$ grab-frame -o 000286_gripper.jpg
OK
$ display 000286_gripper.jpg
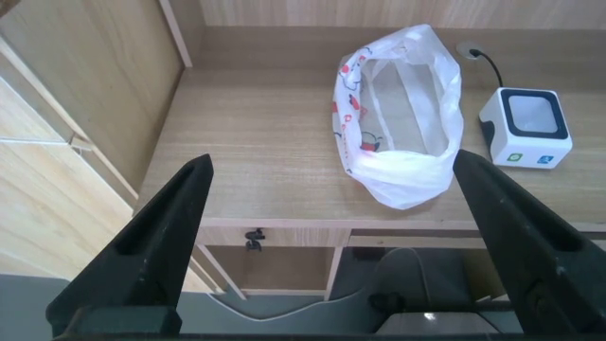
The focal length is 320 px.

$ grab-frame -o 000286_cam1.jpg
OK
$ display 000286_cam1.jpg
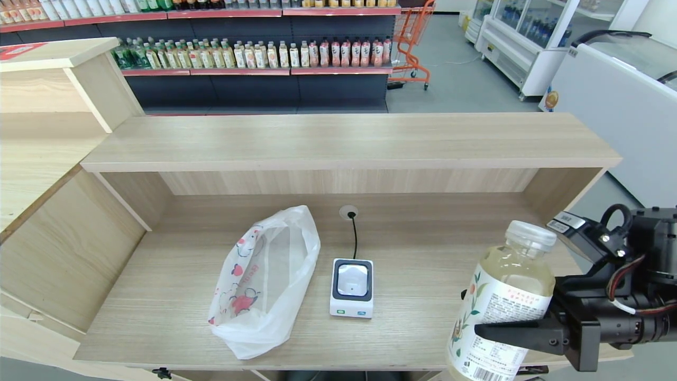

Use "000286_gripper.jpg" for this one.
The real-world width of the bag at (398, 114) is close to 190 millimeters.
